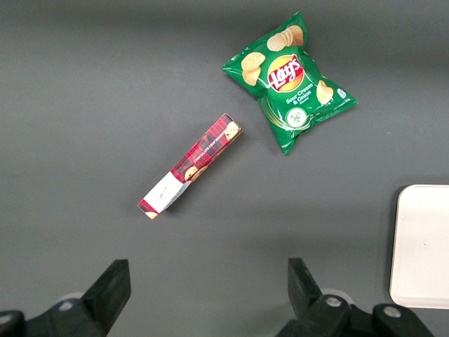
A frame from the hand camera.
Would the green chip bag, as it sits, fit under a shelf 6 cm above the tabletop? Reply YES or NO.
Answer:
NO
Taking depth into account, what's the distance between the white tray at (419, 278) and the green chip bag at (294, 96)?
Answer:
47.0 cm
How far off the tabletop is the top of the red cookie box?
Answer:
8.9 cm
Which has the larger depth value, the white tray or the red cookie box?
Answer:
the white tray
